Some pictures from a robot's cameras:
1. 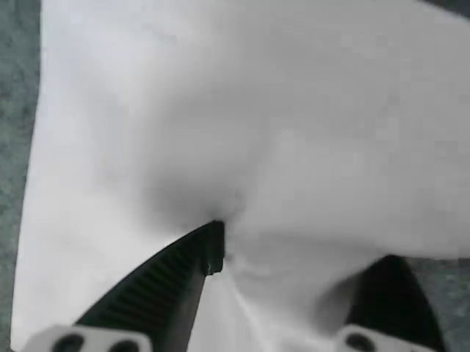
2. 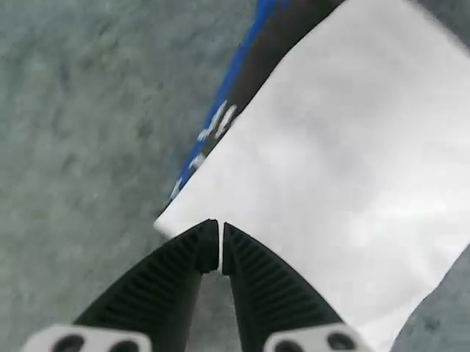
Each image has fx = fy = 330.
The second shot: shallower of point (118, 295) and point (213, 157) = Point (118, 295)
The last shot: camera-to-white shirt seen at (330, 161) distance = 183 millimeters
